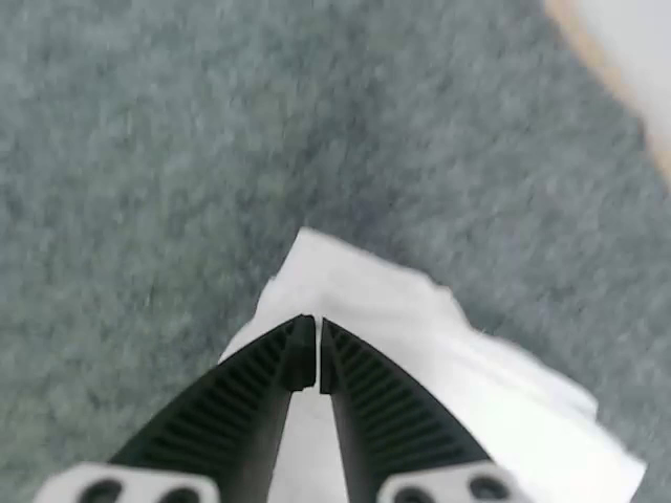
> What's the camera depth reading for point (x=544, y=143)?
8.3 in
> Please report the distance between the lens and point (x=146, y=149).
6.4 in
> Need depth of point (x=298, y=72) from the camera.
7.4 in
> Estimate the real-world distance between point (x=298, y=72) and point (x=146, y=149).
2.6 in
